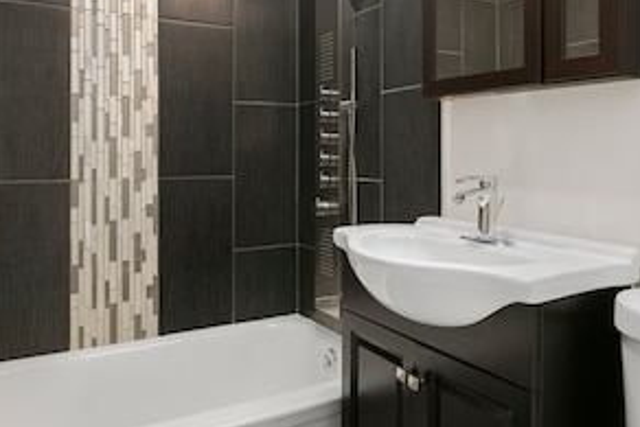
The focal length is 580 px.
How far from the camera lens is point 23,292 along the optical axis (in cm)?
217

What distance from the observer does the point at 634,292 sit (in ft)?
3.79

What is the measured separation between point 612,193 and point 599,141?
13 cm

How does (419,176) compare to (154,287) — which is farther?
(154,287)

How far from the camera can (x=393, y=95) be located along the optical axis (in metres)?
1.99

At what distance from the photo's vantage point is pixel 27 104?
2.09 metres

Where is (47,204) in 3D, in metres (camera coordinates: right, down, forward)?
(-1.01, -0.04, 2.17)

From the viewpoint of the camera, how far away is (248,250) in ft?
8.58

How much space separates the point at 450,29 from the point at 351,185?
0.76m

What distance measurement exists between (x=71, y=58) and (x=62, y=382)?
1.20 meters

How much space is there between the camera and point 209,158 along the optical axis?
2.48 m

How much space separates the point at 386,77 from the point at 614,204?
0.95m

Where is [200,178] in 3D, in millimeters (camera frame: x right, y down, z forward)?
(-507, -160, 2473)

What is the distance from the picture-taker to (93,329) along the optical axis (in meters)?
2.32

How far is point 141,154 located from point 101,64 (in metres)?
0.38

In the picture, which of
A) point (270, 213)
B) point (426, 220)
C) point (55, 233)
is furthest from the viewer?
point (270, 213)

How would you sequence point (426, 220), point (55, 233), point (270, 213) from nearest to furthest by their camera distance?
point (426, 220) → point (55, 233) → point (270, 213)

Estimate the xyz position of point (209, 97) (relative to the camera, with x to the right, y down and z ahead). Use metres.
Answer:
(-0.47, -0.51, 2.45)

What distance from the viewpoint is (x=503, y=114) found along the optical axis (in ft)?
5.21

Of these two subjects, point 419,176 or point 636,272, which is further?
point 419,176

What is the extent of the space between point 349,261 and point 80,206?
46.5 inches

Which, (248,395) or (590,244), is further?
(248,395)

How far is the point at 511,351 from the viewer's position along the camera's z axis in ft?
3.78
